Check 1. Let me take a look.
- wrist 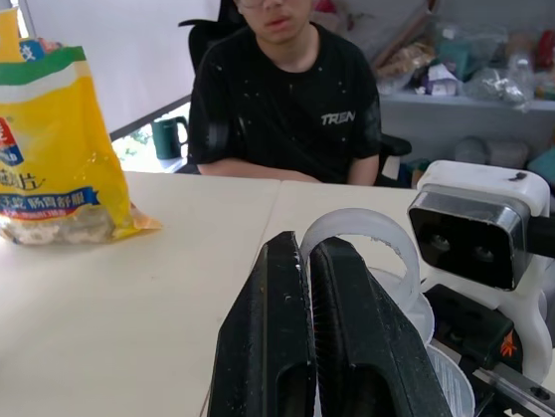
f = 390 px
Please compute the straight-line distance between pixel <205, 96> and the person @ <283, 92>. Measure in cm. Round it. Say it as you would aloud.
eighteen centimetres
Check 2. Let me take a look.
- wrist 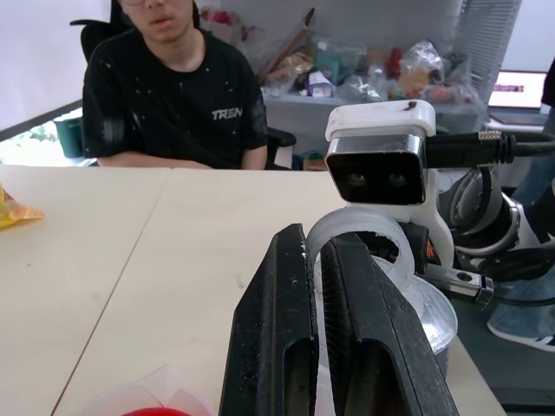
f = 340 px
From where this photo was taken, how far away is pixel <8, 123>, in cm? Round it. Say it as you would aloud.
ninety-one centimetres
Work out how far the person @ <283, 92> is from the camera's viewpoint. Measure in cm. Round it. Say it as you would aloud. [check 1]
eighty-seven centimetres
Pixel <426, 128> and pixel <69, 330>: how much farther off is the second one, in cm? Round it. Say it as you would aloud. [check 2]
eighteen centimetres
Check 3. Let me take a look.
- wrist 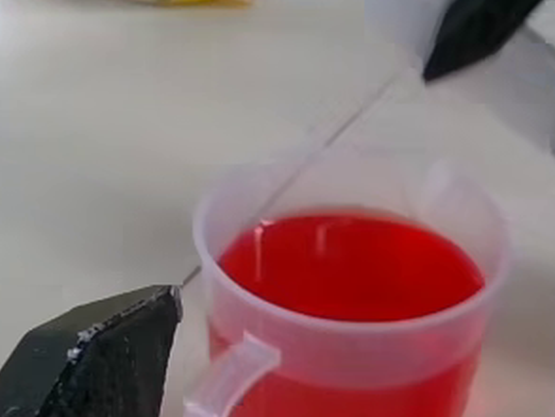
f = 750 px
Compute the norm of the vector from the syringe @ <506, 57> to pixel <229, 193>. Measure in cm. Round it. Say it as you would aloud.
ten centimetres
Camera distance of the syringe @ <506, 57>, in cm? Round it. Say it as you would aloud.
twenty-four centimetres
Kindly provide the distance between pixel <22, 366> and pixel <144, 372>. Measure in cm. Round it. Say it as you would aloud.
two centimetres
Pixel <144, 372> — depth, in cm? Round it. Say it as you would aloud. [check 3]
nine centimetres
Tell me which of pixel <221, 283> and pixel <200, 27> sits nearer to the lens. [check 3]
pixel <221, 283>
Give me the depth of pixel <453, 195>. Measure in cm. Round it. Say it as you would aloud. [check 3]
twenty-two centimetres
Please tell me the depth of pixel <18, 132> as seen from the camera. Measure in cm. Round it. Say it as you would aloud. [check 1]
thirty-nine centimetres
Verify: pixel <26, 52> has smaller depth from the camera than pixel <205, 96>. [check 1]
yes
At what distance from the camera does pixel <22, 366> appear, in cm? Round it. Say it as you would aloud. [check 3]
seven centimetres
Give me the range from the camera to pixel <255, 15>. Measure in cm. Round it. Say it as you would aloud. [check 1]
seventy-eight centimetres
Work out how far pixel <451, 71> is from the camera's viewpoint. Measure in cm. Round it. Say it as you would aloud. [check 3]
twenty-four centimetres
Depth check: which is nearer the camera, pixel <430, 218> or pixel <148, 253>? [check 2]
pixel <430, 218>
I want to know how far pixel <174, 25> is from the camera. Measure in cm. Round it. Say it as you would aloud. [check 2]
seventy-five centimetres
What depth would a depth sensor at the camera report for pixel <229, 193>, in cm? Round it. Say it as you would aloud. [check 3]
twenty-three centimetres
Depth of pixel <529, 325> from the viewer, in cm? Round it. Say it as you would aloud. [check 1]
sixteen centimetres
